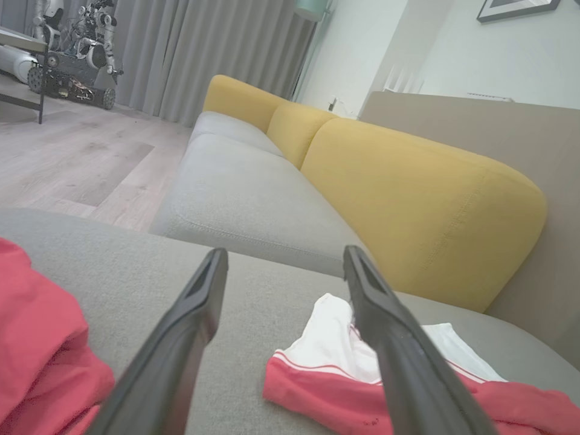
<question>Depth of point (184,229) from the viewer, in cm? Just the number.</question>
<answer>59.0</answer>
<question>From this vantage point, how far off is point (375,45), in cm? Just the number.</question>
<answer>194.1</answer>
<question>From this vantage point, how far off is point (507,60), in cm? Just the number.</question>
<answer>131.7</answer>
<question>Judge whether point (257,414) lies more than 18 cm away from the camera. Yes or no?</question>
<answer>yes</answer>
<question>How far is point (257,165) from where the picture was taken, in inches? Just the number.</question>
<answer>45.0</answer>
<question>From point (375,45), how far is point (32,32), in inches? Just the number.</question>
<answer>119.3</answer>
